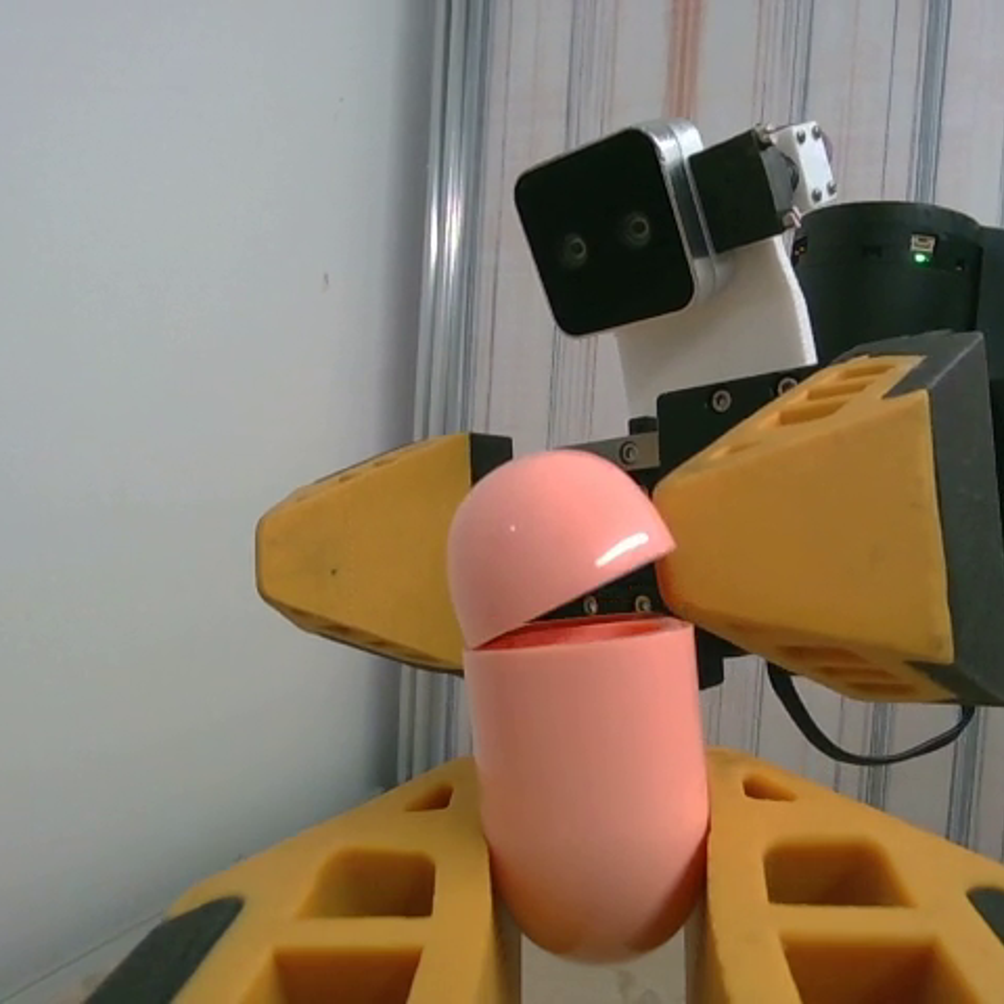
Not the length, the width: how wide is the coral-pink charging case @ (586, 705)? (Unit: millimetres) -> About 19 millimetres
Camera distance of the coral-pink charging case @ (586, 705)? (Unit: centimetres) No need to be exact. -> About 6 centimetres
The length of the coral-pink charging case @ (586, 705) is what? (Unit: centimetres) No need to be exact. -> About 4 centimetres
